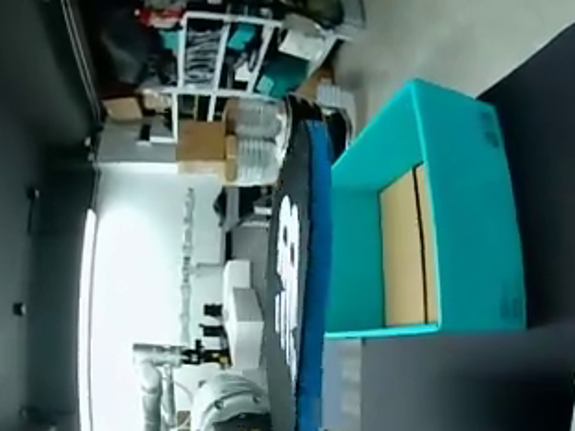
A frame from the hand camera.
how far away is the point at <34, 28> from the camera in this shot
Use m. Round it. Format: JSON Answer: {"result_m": 2.68}
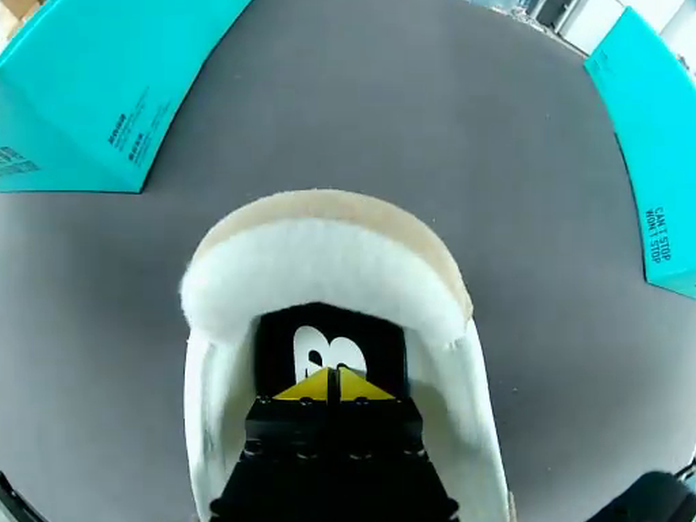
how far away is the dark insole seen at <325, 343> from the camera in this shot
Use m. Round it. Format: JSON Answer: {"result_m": 0.11}
